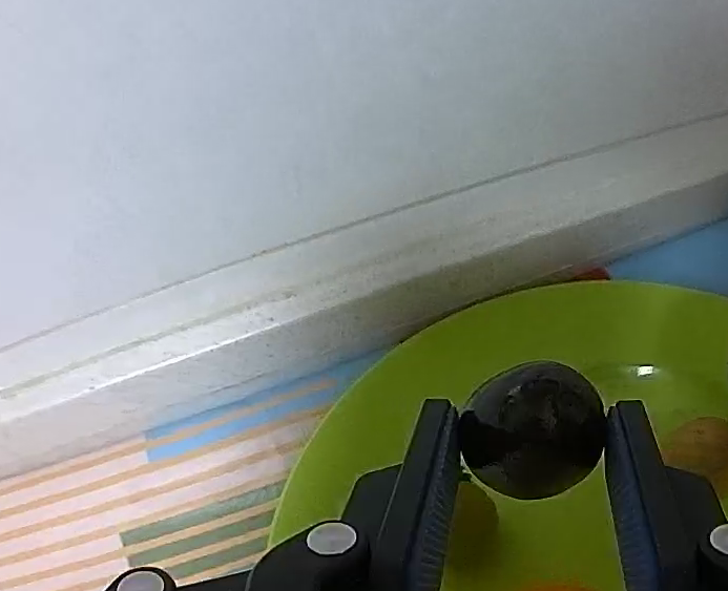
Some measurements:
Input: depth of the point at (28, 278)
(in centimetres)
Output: Looks like 19.6 cm.
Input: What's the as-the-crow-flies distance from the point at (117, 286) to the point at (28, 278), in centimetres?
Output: I get 3.2 cm.
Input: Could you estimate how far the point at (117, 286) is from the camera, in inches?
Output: 8.2 in.
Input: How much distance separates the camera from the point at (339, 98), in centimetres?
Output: Somewhere near 18.6 cm.
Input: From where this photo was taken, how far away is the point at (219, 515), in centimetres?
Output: It's 21.5 cm away.
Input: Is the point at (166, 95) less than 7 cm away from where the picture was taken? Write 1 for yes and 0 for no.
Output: 0
